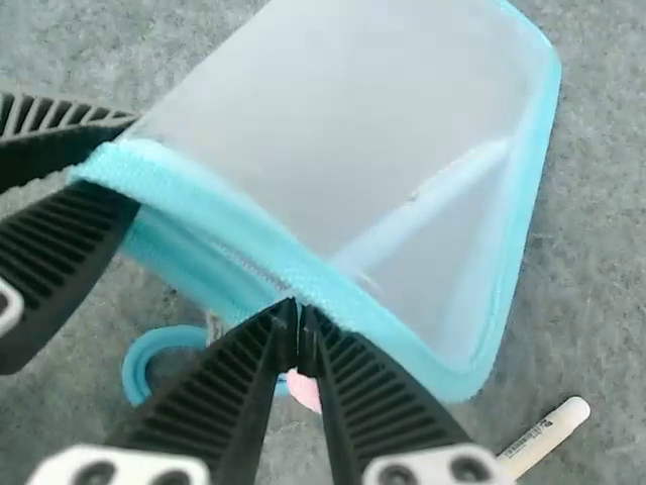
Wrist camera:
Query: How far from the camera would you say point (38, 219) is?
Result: 12.4 cm.
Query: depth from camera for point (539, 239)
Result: 23.8 cm.
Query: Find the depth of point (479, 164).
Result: 23.4 cm.
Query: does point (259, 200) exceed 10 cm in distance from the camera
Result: Yes.
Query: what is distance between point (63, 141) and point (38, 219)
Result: 3.1 cm.
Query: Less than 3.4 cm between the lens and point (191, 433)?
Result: No.
